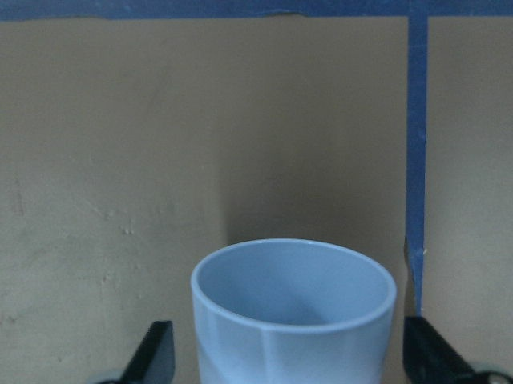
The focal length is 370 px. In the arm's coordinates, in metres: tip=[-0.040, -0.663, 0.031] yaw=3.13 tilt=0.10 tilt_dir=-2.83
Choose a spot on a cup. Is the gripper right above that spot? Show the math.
Cup: at (291, 311)
Spot straight below the gripper: (279, 308)
Error right in the image ≈ 0.006 m
Error up in the image ≈ -0.001 m
Image right, in the arm's axes = (cos(yaw), sin(yaw)) = (cos(3.13), sin(3.13)) = (-1.000, 0.012)
Image up, in the arm's axes = (-sin(yaw), cos(yaw)) = (-0.012, -1.000)
Move = error right × image right + error up × image up = 0.006 × (-1.000, 0.012) + (-0.001) × (-0.012, -1.000) = (-0.006, 0.001) m
Goal = tip + move = (-0.040, -0.663) + (-0.006, 0.001) = (-0.046, -0.662) m
Distance to move = √((-0.006)² + 0.001²) = 0.006 m
Lined up (within 0.02 m)? 0.006 < 0.02, so yes
